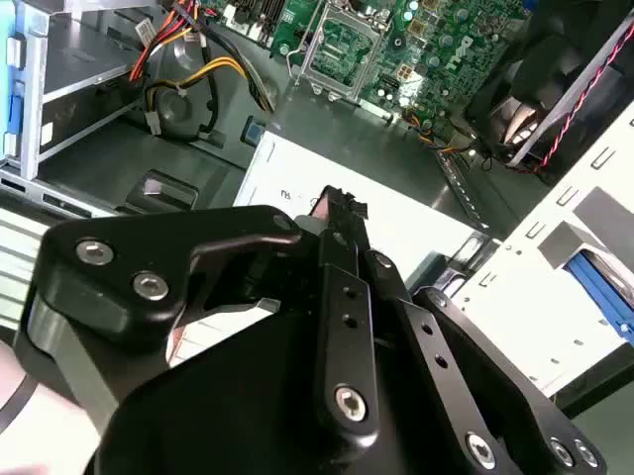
Is the point at (x=40, y=292) farther from the camera than the point at (x=400, y=41), or is it the other way around? -> the point at (x=400, y=41)
Is the point at (x=373, y=416) farther from the camera than the disk near (x=600, y=290), or is it the other way around? -> the disk near (x=600, y=290)
Is the point at (x=379, y=184) farther from the camera than the point at (x=357, y=296), or is it the other way around? -> the point at (x=379, y=184)
Is the point at (x=325, y=112) farther from the camera than the point at (x=71, y=217), or is it the other way around? -> the point at (x=325, y=112)
What's the length of the vector from the disk near (x=600, y=290) to the point at (x=40, y=292), in centimetres? -> about 38.8 cm
Length of the straight line joining the point at (x=325, y=112) and the point at (x=357, y=296), in centimetres? -> about 20.3 cm
Work out how far the point at (x=379, y=184) is from the point at (x=71, y=217). In centimetres, please. -> about 17.2 cm
